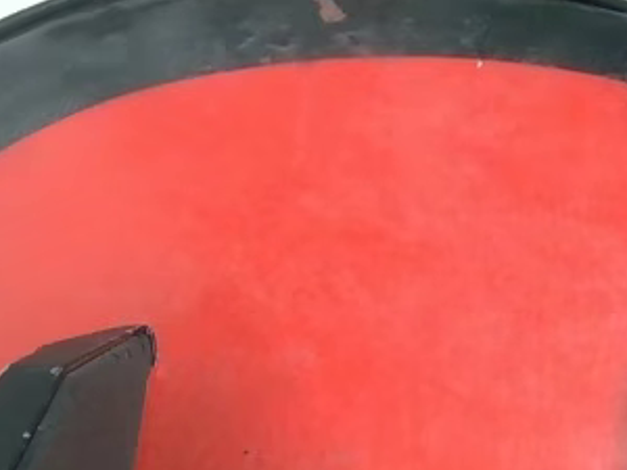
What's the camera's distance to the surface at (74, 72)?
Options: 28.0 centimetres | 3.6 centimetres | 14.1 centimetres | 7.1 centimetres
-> 14.1 centimetres
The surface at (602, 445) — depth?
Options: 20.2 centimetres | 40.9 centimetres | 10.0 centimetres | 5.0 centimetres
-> 10.0 centimetres
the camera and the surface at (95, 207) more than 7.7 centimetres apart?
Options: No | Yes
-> Yes
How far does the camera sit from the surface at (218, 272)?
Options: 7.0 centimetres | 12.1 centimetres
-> 12.1 centimetres
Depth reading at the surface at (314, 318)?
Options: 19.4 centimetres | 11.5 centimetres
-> 11.5 centimetres
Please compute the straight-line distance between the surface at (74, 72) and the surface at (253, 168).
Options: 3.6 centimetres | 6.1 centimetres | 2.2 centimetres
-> 3.6 centimetres
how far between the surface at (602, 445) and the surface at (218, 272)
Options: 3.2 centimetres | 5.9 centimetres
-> 5.9 centimetres
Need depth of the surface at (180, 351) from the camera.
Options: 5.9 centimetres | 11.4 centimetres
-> 11.4 centimetres
